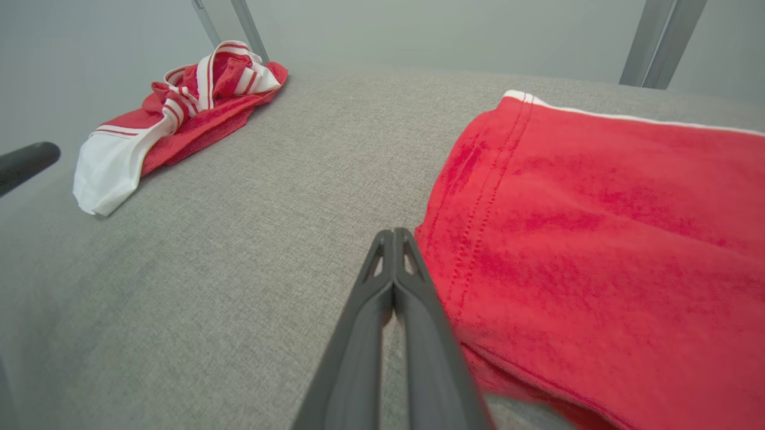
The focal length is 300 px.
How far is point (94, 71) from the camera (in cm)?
64.2
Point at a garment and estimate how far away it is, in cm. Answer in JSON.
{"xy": [200, 103], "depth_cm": 33.5}
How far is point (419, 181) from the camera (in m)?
0.202
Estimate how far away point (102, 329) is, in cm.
18.1
